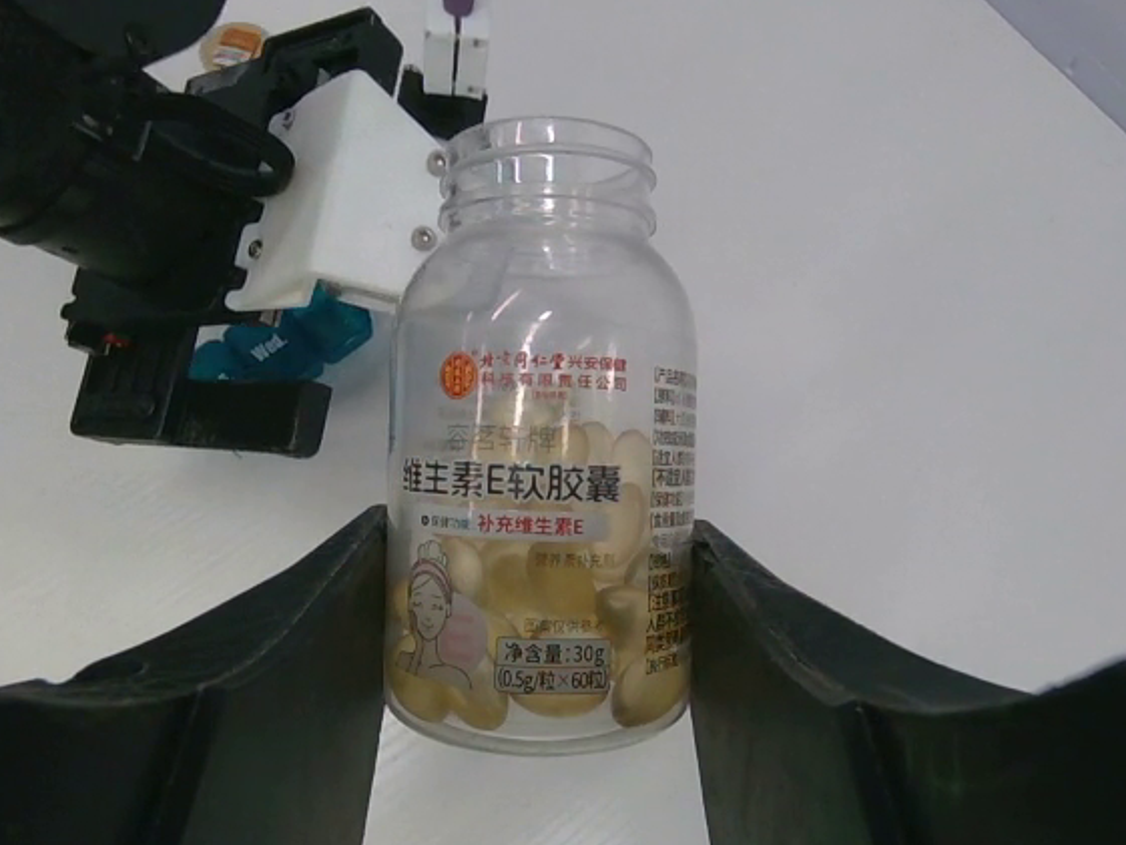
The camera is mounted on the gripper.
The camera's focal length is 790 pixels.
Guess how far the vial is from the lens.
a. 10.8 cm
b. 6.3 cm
a
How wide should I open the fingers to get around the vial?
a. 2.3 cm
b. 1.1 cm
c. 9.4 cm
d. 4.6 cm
d
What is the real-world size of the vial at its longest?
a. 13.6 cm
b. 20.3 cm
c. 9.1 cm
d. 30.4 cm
c
